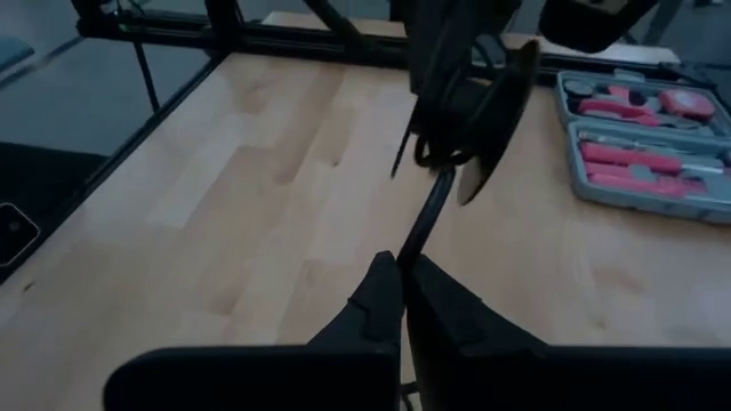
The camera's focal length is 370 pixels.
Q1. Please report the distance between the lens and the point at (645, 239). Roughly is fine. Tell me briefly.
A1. Close to 36 centimeters.

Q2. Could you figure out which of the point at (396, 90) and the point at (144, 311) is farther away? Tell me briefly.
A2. It would be the point at (396, 90).

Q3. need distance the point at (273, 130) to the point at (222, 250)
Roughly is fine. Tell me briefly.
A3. roughly 19 centimeters

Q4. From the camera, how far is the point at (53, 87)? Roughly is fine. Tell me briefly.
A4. Its depth is about 191 centimeters.

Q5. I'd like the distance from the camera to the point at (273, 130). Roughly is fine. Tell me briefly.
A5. Approximately 47 centimeters.

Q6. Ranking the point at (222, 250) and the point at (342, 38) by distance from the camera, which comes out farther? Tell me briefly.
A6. It's the point at (342, 38).

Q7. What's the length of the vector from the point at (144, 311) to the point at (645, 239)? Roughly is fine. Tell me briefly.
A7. Just about 46 centimeters.

